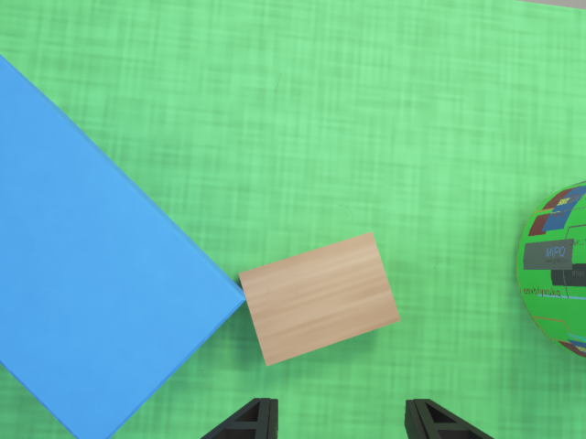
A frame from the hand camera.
[INFO] larger camera distance pixel (520, 211) or the block @ (319, 298): pixel (520, 211)
[INFO] pixel (200, 43) or the box @ (92, 273) in front: the box @ (92, 273)
[INFO] camera depth of pixel (338, 324): 17.4 cm
[INFO] pixel (27, 315) compared to pixel (301, 268), nearer: pixel (27, 315)
[INFO] pixel (515, 230) farther than pixel (330, 247) by: 3.3 cm
[INFO] distance between pixel (200, 43) and pixel (520, 211): 15.0 cm
